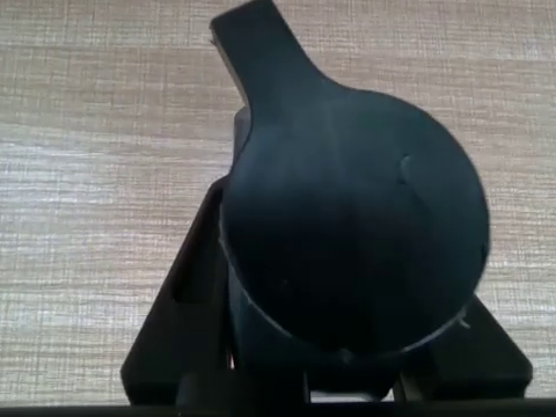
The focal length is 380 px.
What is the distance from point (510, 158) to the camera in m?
0.200

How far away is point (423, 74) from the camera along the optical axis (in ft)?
0.669

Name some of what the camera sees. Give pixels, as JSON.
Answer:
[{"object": "dark round container", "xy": [357, 220]}]

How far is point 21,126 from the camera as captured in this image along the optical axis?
0.174m

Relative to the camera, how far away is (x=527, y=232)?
0.193m

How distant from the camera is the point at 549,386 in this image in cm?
18.1

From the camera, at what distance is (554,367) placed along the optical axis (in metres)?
0.183

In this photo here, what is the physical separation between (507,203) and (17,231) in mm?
237

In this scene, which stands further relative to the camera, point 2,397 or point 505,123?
point 505,123

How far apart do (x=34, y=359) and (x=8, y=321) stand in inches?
0.79

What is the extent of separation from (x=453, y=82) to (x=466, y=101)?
0.012m

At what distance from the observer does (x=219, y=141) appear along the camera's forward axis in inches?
7.26

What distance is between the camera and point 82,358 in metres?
0.159

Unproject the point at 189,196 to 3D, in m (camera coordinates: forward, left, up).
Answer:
(0.178, 0.042, 0.006)

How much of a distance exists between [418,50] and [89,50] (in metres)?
0.173

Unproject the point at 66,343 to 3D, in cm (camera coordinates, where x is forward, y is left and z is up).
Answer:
(15.9, 9.2, -5.9)
